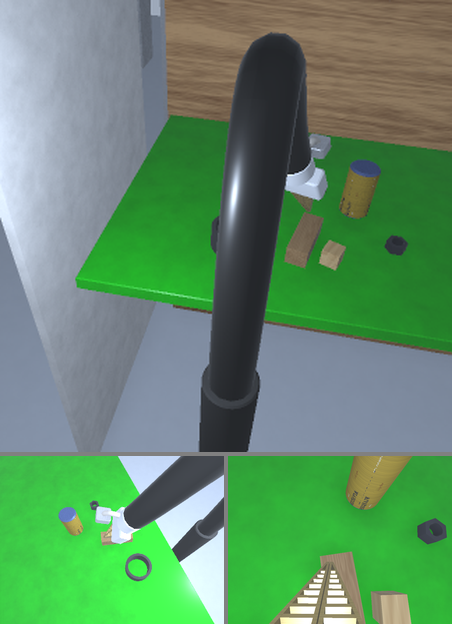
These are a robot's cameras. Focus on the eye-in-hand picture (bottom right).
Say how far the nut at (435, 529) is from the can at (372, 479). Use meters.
0.164 m
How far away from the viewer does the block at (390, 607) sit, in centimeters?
15.8 cm
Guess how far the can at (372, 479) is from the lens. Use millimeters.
156 mm
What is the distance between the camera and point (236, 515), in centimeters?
20.3 cm
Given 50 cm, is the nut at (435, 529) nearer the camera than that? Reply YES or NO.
YES
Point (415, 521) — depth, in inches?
9.4 in
